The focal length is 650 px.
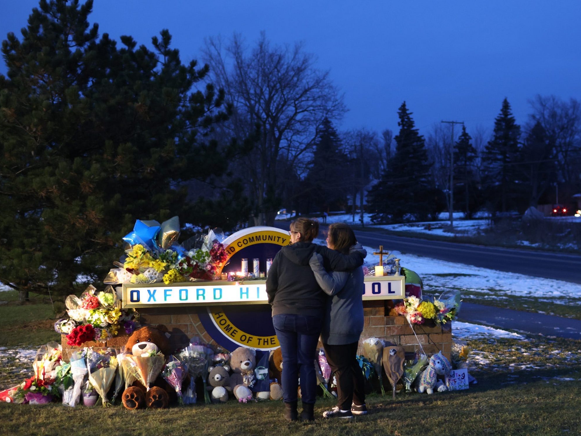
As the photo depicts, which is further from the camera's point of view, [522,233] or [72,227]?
[522,233]

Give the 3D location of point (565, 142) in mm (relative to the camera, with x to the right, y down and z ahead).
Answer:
(29934, -8222, 70102)

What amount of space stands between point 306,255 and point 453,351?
258 cm

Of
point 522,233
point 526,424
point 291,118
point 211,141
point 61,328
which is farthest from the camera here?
point 522,233

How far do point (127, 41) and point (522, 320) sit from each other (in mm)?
9685

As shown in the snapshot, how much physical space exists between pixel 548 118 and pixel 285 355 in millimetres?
72432

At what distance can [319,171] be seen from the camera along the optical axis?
33.2 m

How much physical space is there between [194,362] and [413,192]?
6028 cm

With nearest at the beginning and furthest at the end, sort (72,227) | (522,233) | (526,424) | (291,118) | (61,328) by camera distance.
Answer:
(526,424)
(61,328)
(72,227)
(291,118)
(522,233)

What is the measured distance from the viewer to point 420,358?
6403 millimetres

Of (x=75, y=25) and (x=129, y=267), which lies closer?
(x=129, y=267)

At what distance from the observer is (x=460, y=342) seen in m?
9.02

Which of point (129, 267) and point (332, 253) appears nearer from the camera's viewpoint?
point (332, 253)

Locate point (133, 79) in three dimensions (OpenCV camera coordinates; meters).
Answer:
(-3.20, -2.82, 13.06)

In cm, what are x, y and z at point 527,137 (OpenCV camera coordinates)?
(2593, -875, 7022)

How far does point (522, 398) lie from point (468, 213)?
6682 cm

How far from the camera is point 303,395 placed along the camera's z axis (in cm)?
524

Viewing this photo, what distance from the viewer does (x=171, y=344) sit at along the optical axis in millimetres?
6480

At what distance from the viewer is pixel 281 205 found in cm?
1562

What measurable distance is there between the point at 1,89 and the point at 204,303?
7.67m

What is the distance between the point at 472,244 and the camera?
39652mm

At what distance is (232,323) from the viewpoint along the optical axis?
22.0ft

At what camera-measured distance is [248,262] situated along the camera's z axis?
6950 millimetres
